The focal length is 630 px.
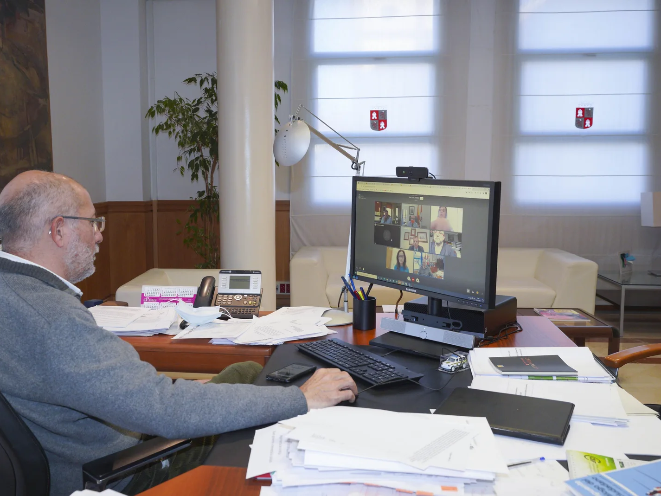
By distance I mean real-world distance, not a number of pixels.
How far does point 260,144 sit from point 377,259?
1.81 meters

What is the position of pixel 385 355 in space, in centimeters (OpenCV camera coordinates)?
(16, 30, 179)

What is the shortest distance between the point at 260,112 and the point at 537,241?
3186mm

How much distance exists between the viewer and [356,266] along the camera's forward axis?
219 cm

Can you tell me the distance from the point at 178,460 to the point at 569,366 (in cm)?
103

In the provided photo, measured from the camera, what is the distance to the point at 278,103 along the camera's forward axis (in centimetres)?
558

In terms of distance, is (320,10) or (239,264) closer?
(239,264)

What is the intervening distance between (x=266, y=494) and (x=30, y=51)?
4121mm

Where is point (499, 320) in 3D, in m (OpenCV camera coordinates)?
(0.54, 0.23, 2.03)

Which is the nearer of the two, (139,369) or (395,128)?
(139,369)

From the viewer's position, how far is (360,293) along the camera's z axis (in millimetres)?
2163

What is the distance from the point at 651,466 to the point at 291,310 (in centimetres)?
141

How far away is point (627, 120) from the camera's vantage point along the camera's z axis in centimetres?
567

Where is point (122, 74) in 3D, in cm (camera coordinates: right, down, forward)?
(-189, -157, 558)

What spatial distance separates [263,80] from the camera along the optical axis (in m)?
3.63

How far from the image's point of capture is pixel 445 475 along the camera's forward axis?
1.02 meters

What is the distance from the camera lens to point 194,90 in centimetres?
584

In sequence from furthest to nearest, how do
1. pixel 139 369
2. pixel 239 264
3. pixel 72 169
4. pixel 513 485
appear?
1. pixel 72 169
2. pixel 239 264
3. pixel 139 369
4. pixel 513 485

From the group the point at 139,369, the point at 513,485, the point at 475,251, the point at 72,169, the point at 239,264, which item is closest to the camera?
the point at 513,485

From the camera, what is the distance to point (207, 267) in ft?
16.6

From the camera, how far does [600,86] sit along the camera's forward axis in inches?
222

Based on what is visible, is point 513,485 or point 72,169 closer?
point 513,485

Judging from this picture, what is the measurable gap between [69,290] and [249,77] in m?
2.42
